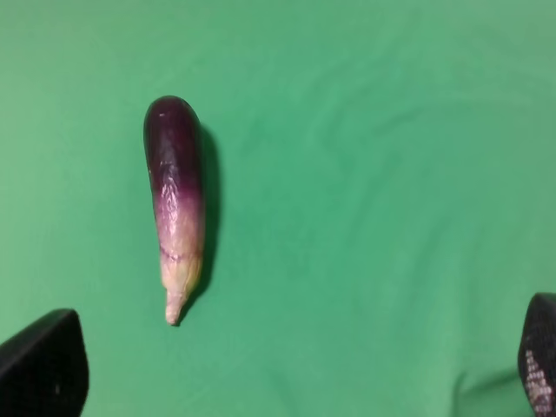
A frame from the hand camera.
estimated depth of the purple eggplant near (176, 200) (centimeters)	35.2
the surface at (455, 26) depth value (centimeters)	51.2
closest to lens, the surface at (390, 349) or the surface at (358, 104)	surface at (390, 349)
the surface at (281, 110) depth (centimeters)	44.2
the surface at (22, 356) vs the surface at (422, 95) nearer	surface at (22, 356)
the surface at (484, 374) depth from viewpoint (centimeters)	34.4
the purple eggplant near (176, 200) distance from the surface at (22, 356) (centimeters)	25.6
